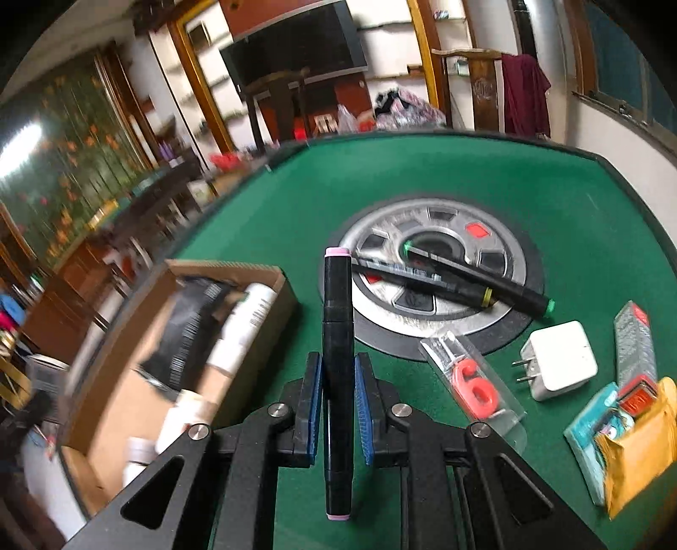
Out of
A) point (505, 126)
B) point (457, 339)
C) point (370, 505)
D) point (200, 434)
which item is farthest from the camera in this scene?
point (505, 126)

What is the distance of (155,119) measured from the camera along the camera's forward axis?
7.128ft

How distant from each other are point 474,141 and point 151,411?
659mm

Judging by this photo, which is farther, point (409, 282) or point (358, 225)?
point (358, 225)

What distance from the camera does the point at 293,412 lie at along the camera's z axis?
7.8cm

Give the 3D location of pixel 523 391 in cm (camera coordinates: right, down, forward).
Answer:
(12.8, 6.7, 13.3)

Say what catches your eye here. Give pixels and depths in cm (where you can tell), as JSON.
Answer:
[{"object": "cardboard box", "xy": [139, 380]}, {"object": "packaged red number candle", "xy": [473, 389], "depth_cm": 14.3}, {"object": "white charger", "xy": [558, 359]}, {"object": "grey carton", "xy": [635, 343]}]

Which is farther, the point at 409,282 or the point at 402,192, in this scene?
the point at 402,192

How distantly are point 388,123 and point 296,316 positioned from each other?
5.837 ft

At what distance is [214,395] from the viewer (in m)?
0.19

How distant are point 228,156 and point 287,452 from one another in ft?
9.37

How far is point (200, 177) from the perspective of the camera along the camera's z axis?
5.244 ft

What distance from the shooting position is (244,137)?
2.34m

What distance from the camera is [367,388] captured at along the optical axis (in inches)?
3.54

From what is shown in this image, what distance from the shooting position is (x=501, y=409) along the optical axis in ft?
0.43

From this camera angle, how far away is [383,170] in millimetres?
382

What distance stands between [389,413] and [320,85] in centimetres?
237.9

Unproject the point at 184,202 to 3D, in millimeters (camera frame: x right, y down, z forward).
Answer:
(-1700, -1011, 2477)
